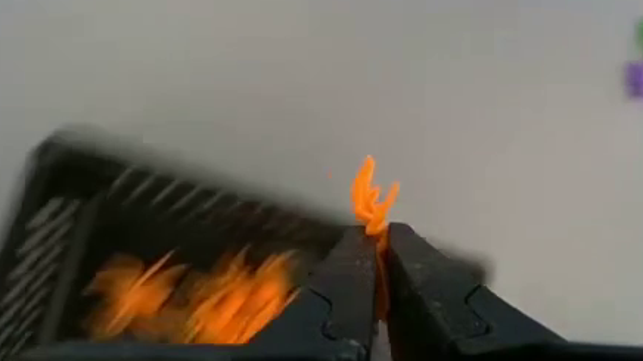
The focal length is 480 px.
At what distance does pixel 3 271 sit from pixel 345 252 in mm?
128

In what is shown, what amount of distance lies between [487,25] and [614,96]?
11.1cm

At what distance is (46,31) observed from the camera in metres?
0.166

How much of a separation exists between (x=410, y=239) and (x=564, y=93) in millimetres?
234

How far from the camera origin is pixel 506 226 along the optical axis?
26.2 cm

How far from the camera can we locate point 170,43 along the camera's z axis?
0.606 feet

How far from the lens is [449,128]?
24.5 cm

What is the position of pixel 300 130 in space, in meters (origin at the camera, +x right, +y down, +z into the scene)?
(-0.009, -0.022, 0.209)

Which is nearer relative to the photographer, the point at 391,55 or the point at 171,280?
the point at 171,280

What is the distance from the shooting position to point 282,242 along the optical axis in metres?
0.192

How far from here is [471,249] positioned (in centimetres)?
25.0

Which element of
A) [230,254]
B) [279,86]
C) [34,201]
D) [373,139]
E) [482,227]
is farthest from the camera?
[482,227]

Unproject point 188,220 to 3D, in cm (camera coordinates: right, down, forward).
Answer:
(-4.9, 1.5, 17.6)

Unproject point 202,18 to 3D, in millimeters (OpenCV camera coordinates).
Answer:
(-48, -66, 190)

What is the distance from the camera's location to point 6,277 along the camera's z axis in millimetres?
154

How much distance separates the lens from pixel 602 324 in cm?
29.5

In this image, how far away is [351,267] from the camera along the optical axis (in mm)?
82

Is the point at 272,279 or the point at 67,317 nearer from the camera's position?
the point at 67,317

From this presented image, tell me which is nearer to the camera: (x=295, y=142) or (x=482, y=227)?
(x=295, y=142)

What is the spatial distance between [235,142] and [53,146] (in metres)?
0.067

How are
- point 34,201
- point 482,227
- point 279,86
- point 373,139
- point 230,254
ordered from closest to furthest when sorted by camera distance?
point 34,201 < point 230,254 < point 279,86 < point 373,139 < point 482,227

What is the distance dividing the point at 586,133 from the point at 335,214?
0.582 feet

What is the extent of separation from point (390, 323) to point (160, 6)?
0.154 metres
